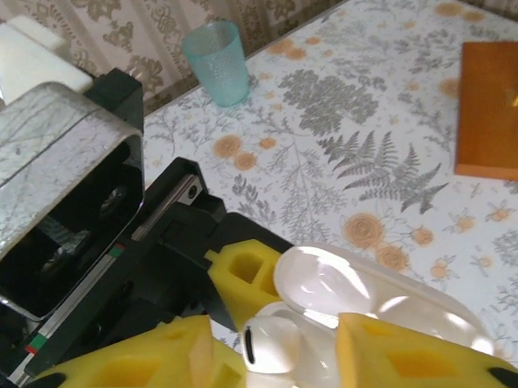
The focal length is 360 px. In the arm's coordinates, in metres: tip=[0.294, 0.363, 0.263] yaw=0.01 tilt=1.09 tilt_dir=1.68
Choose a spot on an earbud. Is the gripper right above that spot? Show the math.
Earbud: at (270, 348)
Going straight down, the gripper lands at: (274, 332)
Offset right in the image ~ -0.001 m
Offset up in the image ~ -0.004 m
Image right, in the arm's axes = (cos(yaw), sin(yaw)) = (cos(0.01), sin(0.01)) = (1.000, 0.010)
Image up, in the arm's axes = (-sin(yaw), cos(yaw)) = (-0.010, 1.000)
Move = offset right * image right + offset up * image up = -0.001 * (1.000, 0.010) + (-0.004) * (-0.010, 1.000) = (-0.001, -0.004) m
New position = tip + move = (0.294, 0.363) + (-0.001, -0.004) = (0.293, 0.359) m
Length of the move = sqrt((-0.001)**2 + (-0.004)**2) = 0.004 m
Lined up (within 0.02 m)? 0.004 < 0.02, so yes
